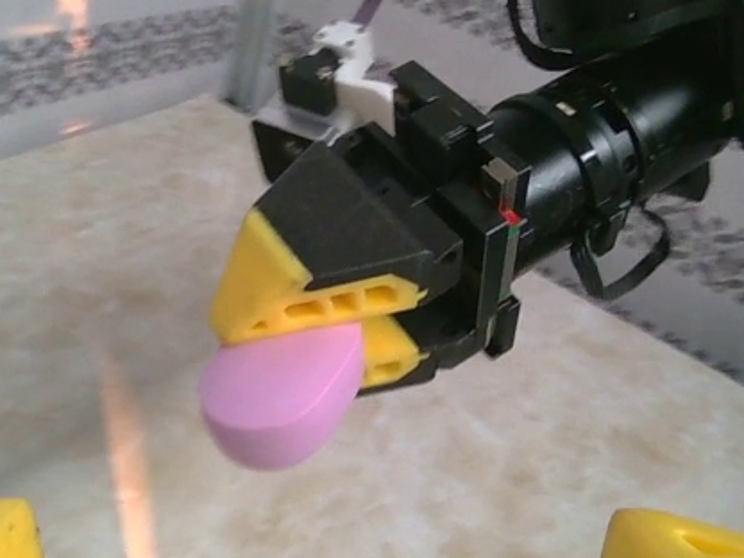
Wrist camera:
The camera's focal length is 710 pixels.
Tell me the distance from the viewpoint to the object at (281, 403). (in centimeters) Around 20cm
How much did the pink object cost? I can't tell that from the photo.
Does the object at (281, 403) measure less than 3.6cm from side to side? No
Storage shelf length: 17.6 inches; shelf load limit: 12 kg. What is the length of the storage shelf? The storage shelf is 17.6 inches long.
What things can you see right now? A black robot arm, black-and-yellow grippers, a smooth pink object, a cable and a mottled beige surface.
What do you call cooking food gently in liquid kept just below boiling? Simmering.
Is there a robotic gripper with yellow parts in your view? Yes, there is.
